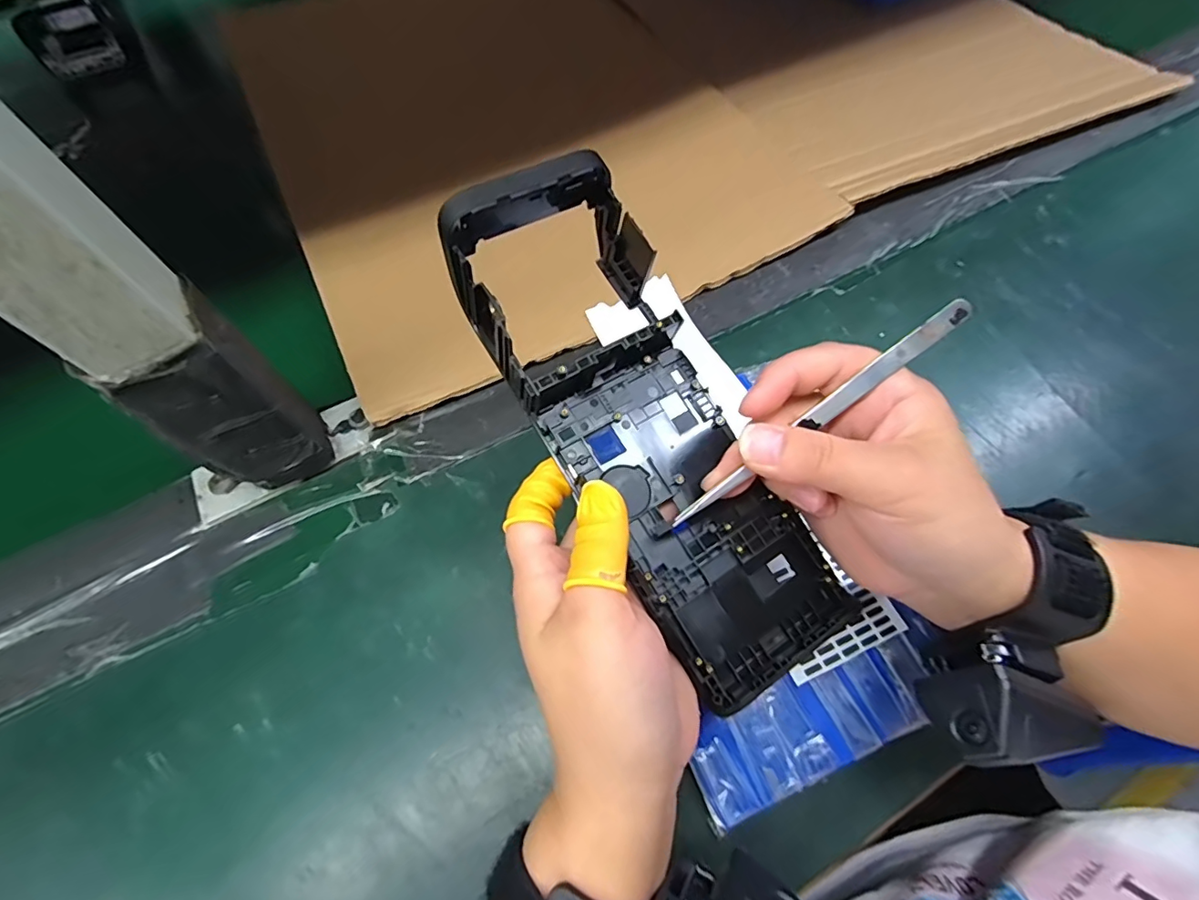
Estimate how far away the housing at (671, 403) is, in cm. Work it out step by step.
Edge pixels: (495, 178), (792, 668)
Actual size across the line of sight ≈ 23.8 cm
Apparent size = √((792 − 495)² + (668 − 178)²) = 573 px
Focal length ≈ 520 px
Depth = focal length × actual size / apparent size = 520 × 23.8 / 573 = 21.6 cm
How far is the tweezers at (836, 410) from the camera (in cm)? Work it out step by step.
Edge pixels: (671, 527), (970, 302)
Actual size across the line of sight ≈ 14.1 cm
Apparent size = √((970 − 671)² + (527 − 302)²) = 374 px
Depth = focal length × actual size / apparent size = 520 × 14.1 / 374 = 19.6 cm
